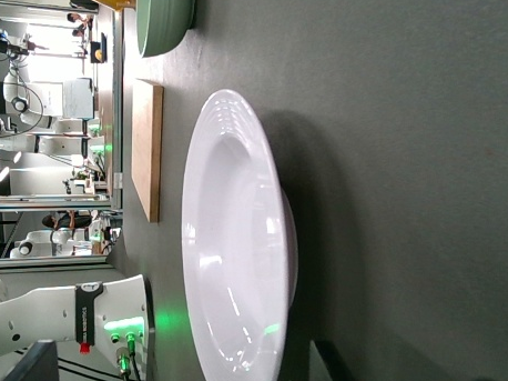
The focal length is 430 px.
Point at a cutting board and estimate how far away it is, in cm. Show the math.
Position in the image: (148, 94)
Edges: (144, 211), (148, 81)
Apparent span = √((148 − 144)² + (211 − 81)²) = 130 px
True span ≈ 23.8 cm
Depth = focal length × true span / apparent span = 430 × 23.8 / 130 = 78.7 cm
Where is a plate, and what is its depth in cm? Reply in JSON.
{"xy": [239, 244], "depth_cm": 33.7}
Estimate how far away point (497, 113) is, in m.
0.133
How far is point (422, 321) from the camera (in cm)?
16.4
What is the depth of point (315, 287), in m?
0.242
